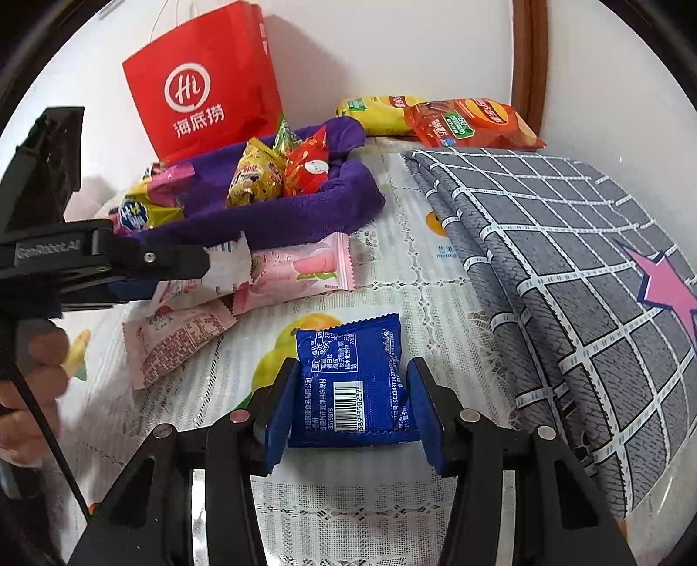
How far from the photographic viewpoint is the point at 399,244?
181 mm

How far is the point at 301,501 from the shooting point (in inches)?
3.38

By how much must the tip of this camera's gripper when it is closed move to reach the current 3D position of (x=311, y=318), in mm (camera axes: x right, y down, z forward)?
(-25, -24, 20)

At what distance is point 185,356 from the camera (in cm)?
13.2

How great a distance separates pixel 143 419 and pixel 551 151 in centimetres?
66.9

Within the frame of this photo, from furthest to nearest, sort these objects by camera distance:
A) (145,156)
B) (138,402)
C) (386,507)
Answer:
(145,156) → (138,402) → (386,507)

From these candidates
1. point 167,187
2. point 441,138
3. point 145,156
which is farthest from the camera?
point 145,156

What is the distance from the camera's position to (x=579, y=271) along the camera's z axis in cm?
11.3

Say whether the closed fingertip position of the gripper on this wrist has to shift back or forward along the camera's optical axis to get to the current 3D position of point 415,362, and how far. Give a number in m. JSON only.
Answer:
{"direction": "back", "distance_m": 0.022}

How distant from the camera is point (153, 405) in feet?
0.378

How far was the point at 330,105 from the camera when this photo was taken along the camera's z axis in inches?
15.93

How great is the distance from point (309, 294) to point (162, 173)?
0.250 m

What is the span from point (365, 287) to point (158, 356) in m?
0.132

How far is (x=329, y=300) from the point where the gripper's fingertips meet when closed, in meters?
0.046

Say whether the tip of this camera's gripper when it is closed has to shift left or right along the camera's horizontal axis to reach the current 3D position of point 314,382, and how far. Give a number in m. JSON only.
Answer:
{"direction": "left", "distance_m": 0.018}

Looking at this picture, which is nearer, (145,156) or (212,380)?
(212,380)

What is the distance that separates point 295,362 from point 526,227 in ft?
0.499

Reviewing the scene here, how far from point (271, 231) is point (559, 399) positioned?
0.659ft

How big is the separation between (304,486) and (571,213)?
0.260 m

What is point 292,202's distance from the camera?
6.64 inches

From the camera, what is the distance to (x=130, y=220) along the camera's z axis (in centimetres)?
19.7

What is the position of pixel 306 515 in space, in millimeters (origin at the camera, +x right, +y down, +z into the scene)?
(-20, 90, 82)

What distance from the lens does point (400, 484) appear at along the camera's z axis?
0.290 ft

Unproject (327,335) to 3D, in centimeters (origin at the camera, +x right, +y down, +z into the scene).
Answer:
(-1.2, 1.8, 12.1)

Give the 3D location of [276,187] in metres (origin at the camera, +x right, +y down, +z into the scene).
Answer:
(-0.065, -0.091, 0.205)

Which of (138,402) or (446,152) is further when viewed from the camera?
(446,152)

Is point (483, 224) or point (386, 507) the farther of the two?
point (483, 224)
